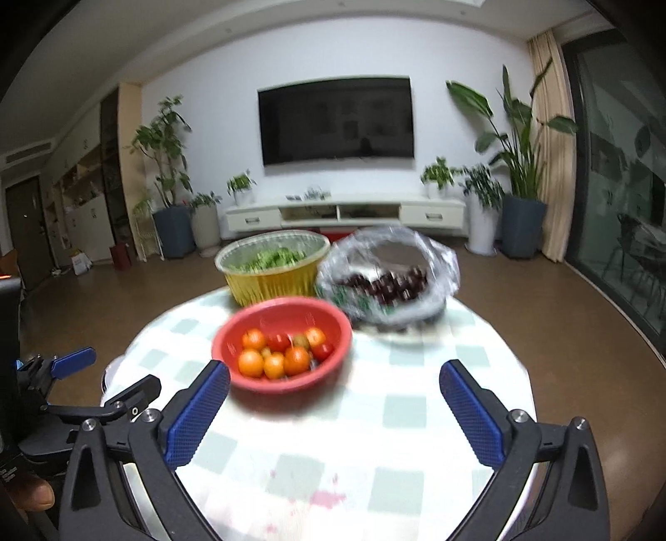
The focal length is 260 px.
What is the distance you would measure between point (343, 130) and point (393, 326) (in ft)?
6.867

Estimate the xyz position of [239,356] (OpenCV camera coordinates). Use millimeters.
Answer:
(-142, 103, 358)

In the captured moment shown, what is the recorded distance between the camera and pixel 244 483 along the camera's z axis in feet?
0.647

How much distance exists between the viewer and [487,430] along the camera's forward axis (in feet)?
0.201

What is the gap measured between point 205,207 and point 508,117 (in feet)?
9.895

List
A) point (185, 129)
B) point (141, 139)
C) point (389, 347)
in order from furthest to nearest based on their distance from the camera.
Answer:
point (185, 129) → point (141, 139) → point (389, 347)

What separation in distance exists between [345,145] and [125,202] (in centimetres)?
250.5

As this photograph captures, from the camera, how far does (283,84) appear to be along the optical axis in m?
1.736

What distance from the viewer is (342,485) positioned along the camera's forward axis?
0.198 meters

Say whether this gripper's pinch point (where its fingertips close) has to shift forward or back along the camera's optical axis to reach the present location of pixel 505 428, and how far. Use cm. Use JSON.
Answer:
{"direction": "back", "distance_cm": 7.3}

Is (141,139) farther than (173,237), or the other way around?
(173,237)

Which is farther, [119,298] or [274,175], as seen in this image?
[274,175]

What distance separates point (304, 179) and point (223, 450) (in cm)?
230.1

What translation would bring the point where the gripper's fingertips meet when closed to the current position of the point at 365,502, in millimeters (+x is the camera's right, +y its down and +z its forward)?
(30, 169, 50)

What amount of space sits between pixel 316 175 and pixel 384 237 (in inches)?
77.27

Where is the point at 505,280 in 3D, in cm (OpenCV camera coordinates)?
(124.4, -5.8, 153.8)

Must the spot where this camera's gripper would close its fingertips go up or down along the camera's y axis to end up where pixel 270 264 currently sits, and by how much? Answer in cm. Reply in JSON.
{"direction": "up", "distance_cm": 8.9}

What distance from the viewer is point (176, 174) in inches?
82.33

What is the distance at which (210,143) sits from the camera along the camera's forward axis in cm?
205.5

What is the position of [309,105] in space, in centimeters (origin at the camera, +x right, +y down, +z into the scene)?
(-21.6, -161.4, 182.7)

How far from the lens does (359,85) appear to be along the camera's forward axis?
1694 millimetres

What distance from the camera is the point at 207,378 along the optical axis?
0.086m

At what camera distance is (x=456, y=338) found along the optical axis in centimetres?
38.6

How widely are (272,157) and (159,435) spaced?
95.98 inches

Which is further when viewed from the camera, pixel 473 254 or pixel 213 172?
pixel 213 172

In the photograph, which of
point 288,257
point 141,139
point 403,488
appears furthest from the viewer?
point 141,139

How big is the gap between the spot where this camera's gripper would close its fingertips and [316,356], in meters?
0.225
